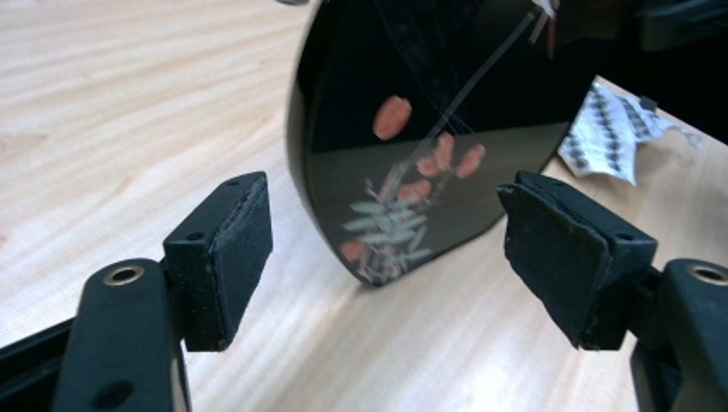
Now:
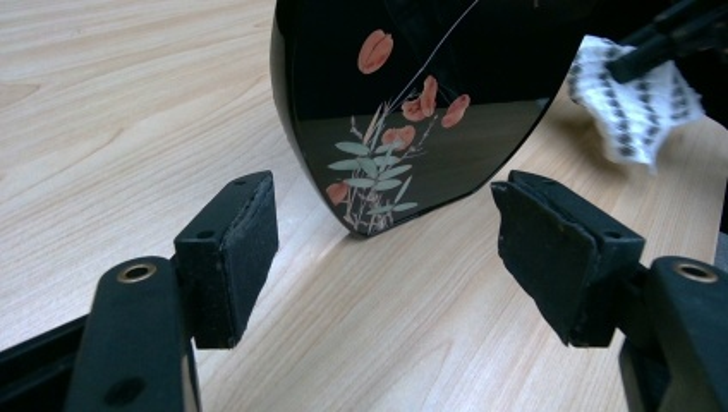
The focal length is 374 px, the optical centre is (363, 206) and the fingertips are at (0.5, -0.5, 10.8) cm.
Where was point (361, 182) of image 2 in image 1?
[376, 238]
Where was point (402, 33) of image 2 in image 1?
[423, 91]
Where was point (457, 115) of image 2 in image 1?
[472, 165]
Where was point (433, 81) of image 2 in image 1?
[449, 137]
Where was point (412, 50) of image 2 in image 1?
[429, 111]
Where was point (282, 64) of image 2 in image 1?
[300, 124]
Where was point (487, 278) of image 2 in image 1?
[504, 325]
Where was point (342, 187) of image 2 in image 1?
[356, 245]
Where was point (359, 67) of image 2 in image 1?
[375, 132]
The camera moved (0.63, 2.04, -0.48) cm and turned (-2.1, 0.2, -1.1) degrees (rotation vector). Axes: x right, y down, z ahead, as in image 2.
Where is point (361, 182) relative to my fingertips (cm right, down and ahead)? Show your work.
Match in image 1: (376, 238)
Lens distortion: small
With the camera's turn undone = (376, 238) rotated by (2.1, -0.2, 1.1) degrees = (374, 224)
Shift in y = 224 − 182 = 42 px
Pixels from centre = 224 − 206 = 18 px
Depth = (focal length × move down − pixels from centre × move ahead) / shift = (374 × 2.04 − 18 × (-0.48)) / 42 = (762.96 − (-8.64)) / 42 = 771.6 / 42 = 18.4 cm
Right of the camera = (x − centre x) × depth / focal length = (361 − 363) × 18.4 / 374 = -0.1 cm
Down from the camera = (y − centre y) × depth / focal length = (182 − 206) × 18.4 / 374 = -1.2 cm
From the fingertips = (right, down, depth) − fingertips = (-0.1, -1.2, 18.4) − (0.5, -0.5, 10.8) = (-0.6, -0.7, 7.6) cm
Would the fingertips close on that exact spot? no
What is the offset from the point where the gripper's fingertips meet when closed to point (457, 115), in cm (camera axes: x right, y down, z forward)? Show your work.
Match in image 1: (472, 165)
Lens distortion: small
With the camera's turn undone = (472, 165) rotated by (2.1, -0.2, 1.1) degrees = (472, 153)
Shift in y = 153 − 115 = 38 px
Pixels from centre = 153 − 206 = -53 px
Depth = (focal length × move down − pixels from centre × move ahead) / shift = (374 × 2.04 − (-53) × (-0.48)) / 38 = (762.96 − 25.44) / 38 = 737.52 / 38 = 19.4 cm
Right of the camera = (x − centre x) × depth / focal length = (457 − 363) × 19.4 / 374 = 4.9 cm
Down from the camera = (y − centre y) × depth / focal length = (115 − 206) × 19.4 / 374 = -4.7 cm
From the fingertips = (right, down, depth) − fingertips = (4.9, -4.7, 19.4) − (0.5, -0.5, 10.8) = (4.4, -4.2, 8.6) cm
Would the fingertips close on that exact spot? no
